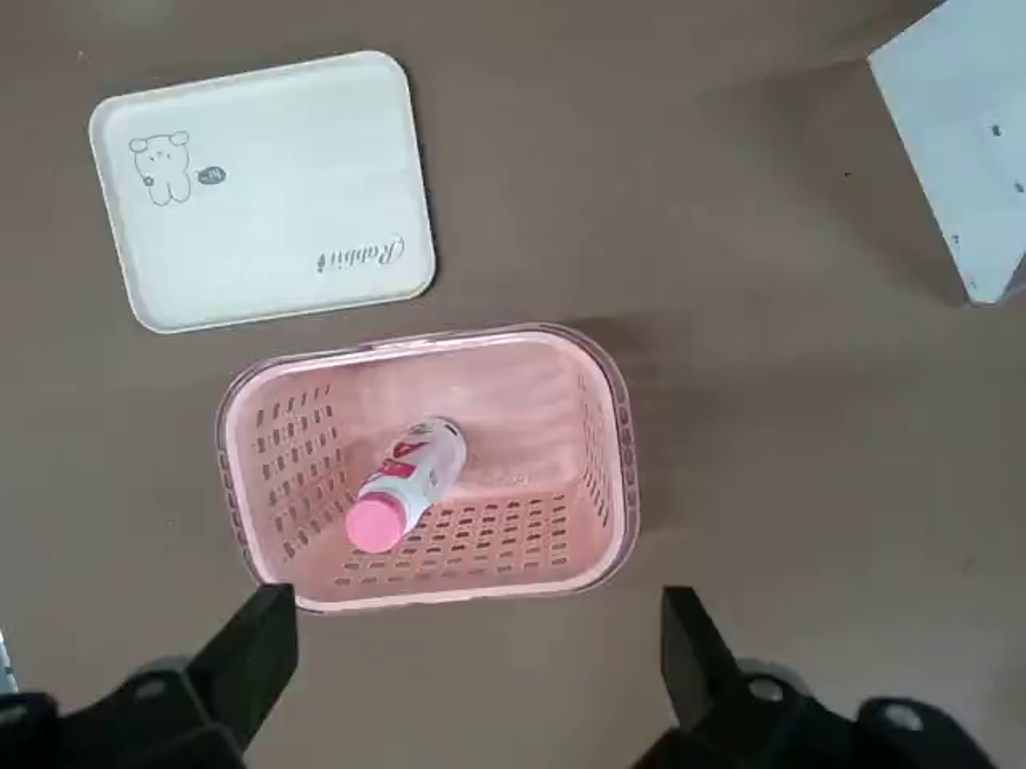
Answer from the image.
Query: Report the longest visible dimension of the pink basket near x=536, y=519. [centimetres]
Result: 29.6 centimetres.
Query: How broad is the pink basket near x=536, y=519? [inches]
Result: 7.8 inches.
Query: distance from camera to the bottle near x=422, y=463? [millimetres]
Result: 486 millimetres.
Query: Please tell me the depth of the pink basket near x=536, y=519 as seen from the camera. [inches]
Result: 22.0 inches.
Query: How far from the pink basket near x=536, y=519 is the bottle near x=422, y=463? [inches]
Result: 5.2 inches.
